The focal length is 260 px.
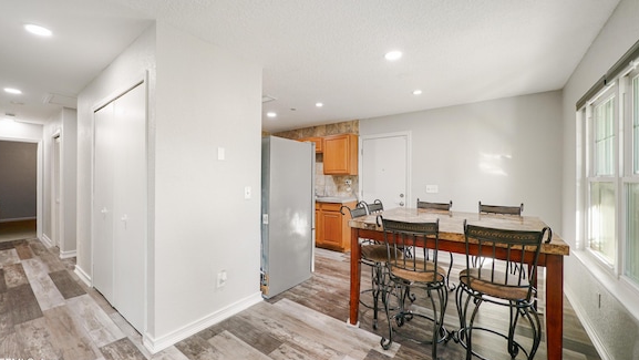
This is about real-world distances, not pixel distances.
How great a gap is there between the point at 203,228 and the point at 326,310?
142 centimetres

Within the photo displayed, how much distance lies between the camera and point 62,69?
101 inches

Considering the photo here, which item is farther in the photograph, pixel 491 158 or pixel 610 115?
pixel 491 158

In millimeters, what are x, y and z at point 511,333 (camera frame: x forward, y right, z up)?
(1819, 1294, -1048)

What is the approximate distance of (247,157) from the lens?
254 cm

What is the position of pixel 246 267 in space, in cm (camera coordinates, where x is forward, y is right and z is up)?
(256, -75, -88)

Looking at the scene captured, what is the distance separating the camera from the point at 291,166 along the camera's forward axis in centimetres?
309

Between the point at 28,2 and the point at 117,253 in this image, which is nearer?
the point at 28,2

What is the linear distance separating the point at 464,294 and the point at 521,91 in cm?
271

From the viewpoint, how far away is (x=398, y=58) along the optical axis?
8.27ft

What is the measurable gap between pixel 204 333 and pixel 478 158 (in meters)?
4.17

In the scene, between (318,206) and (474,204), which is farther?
(318,206)

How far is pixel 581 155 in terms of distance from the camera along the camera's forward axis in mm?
2794

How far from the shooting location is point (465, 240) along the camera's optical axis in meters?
1.76

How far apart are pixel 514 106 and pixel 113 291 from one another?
17.6 ft

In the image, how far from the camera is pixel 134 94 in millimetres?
2088

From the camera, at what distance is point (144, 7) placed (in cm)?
170

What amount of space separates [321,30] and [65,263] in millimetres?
4852

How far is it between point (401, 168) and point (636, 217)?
9.79ft

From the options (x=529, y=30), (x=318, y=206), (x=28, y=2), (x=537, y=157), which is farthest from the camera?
(x=318, y=206)

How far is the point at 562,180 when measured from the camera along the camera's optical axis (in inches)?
137

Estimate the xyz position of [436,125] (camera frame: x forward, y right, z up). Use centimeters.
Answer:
(433, 190, 89)

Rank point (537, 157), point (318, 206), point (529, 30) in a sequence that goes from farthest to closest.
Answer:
1. point (318, 206)
2. point (537, 157)
3. point (529, 30)
